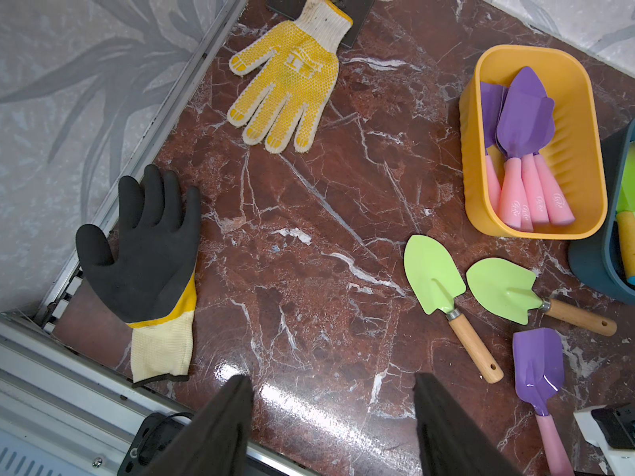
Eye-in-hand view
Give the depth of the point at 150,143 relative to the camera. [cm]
40.2cm

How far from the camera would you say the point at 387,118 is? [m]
0.393m

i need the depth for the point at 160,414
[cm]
32.6cm

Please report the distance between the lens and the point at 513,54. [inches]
13.8in

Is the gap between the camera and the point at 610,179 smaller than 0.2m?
No

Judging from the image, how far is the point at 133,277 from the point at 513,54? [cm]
55.6cm

